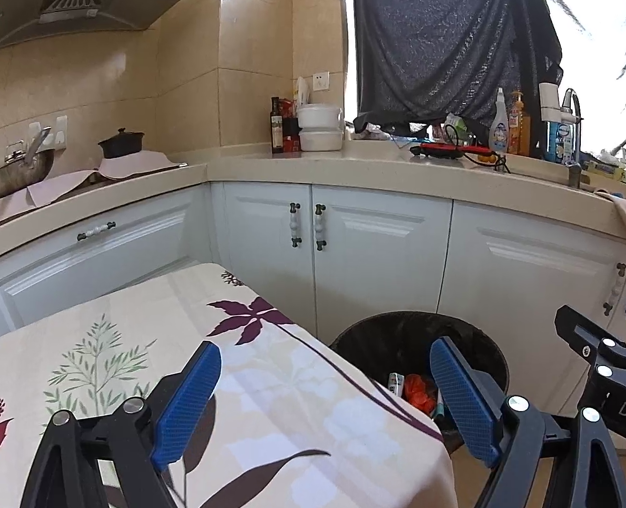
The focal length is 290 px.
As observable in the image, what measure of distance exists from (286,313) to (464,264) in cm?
56.4

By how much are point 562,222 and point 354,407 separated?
0.50 m

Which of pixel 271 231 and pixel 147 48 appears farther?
pixel 147 48

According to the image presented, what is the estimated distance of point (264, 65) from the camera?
1035 millimetres

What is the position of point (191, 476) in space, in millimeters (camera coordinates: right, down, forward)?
(-98, 173, 164)

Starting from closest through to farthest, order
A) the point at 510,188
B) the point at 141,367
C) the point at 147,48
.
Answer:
the point at 141,367, the point at 510,188, the point at 147,48

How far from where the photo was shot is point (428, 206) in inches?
21.94

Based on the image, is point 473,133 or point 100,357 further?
point 473,133

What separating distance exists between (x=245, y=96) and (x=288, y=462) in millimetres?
1165

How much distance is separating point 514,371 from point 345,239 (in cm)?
54.0

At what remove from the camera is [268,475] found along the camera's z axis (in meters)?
0.17

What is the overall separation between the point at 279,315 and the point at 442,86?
1.09 meters

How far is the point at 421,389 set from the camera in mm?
437

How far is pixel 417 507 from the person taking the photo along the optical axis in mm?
148

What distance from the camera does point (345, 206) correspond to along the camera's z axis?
0.67 metres

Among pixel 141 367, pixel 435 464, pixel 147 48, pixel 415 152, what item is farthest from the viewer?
pixel 147 48

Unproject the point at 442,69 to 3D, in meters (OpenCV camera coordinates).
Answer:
(0.506, -0.747, 0.914)

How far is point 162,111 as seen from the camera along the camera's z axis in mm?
1122

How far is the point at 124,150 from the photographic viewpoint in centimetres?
83.0

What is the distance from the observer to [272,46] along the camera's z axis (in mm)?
1042

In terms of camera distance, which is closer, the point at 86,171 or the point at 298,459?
the point at 298,459

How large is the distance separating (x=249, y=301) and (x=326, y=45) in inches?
47.25

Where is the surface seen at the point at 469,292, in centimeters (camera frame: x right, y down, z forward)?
(33.9, 8.2, 56.5)
